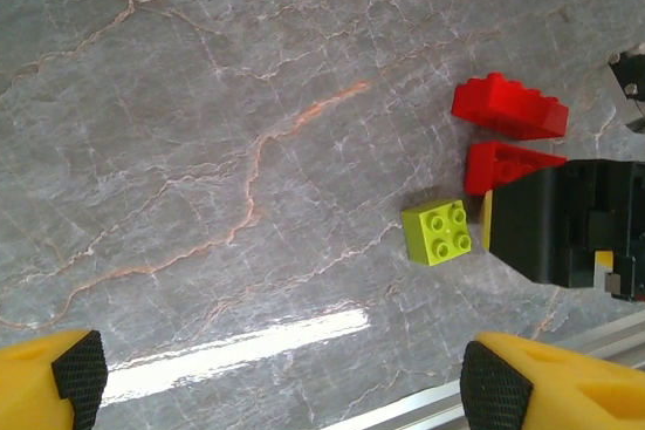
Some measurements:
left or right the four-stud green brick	right
